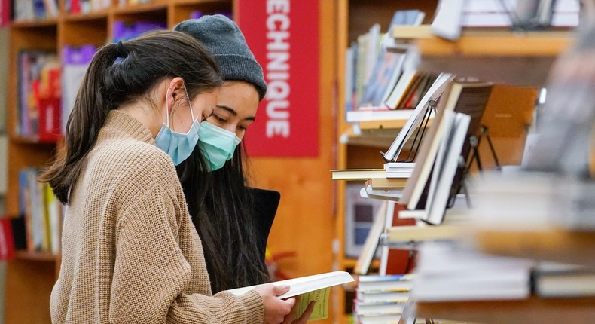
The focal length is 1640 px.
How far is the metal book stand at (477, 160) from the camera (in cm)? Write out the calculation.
Opposite edges: (482, 124), (452, 207)
Physical span ≈ 15.3 cm
Span in pixels = √((482 − 452)² + (207 − 124)²) = 88 px
Distance from the camera = focal length × physical span ÷ span in pixels = 1640 × 15.3 ÷ 88 = 285.1 cm
